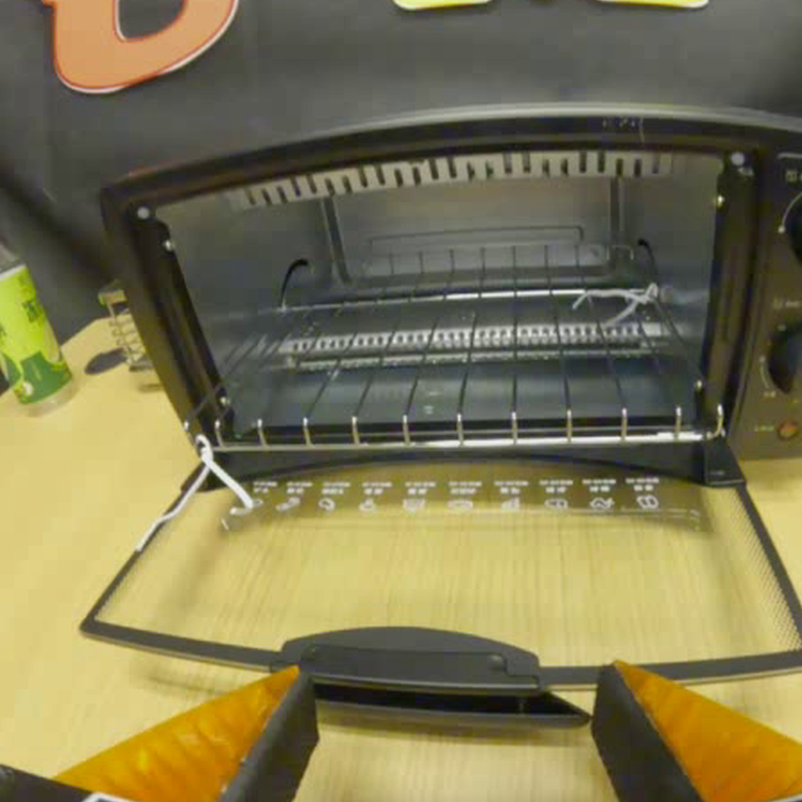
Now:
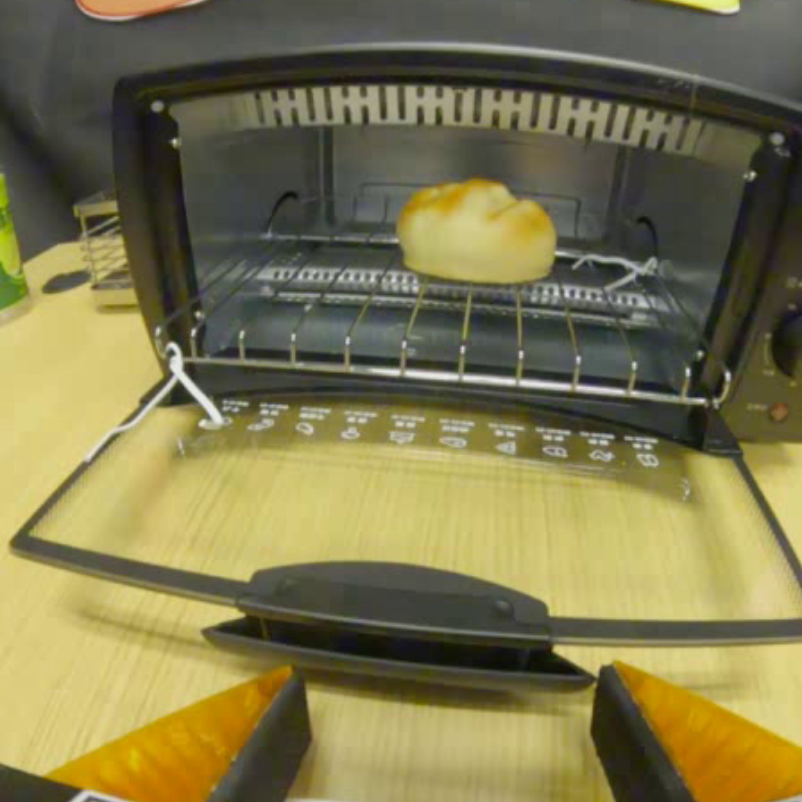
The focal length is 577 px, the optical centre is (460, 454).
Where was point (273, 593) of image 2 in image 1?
[300, 660]
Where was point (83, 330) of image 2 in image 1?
[127, 410]
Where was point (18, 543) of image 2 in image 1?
[86, 627]
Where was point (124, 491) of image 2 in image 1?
[176, 572]
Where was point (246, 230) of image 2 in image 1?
[260, 306]
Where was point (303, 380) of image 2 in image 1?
[321, 457]
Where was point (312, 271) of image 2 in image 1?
[327, 339]
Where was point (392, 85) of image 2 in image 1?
[363, 163]
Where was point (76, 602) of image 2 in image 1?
[143, 670]
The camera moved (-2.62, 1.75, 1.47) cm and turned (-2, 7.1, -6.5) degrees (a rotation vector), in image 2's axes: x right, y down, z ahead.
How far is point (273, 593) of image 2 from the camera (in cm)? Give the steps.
In image 1: (300, 660)
Lens distortion: too large to triangulate
Estimated depth ≈ 13.7 cm
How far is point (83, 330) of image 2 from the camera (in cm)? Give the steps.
In image 1: (127, 410)
Lens distortion: too large to triangulate
Estimated depth ≈ 34.6 cm
